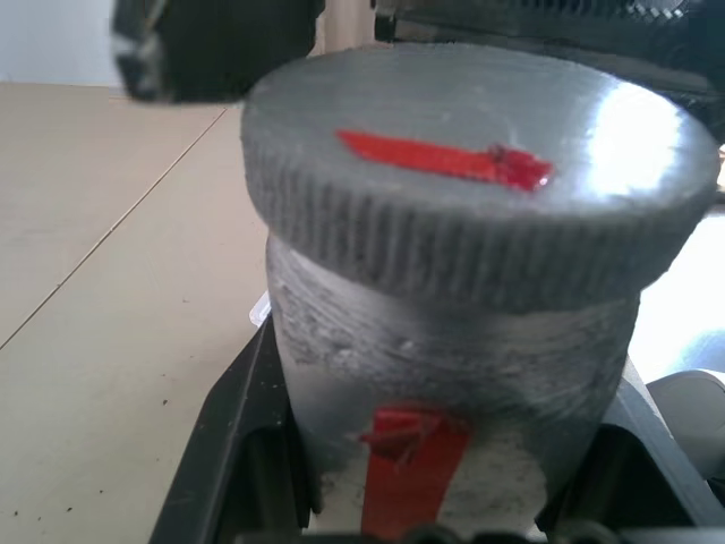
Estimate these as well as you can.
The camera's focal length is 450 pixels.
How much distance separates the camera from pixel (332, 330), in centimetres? The depth is 5.8 centimetres.
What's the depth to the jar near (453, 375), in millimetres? I'd estimate 57 millimetres.
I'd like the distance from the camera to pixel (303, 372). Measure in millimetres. Its depth is about 58 millimetres.
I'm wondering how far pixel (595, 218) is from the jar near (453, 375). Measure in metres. About 0.025 metres apart.
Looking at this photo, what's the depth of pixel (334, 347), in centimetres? The camera is 5.7 centimetres from pixel (334, 347).
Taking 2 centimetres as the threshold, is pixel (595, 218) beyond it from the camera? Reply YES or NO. YES
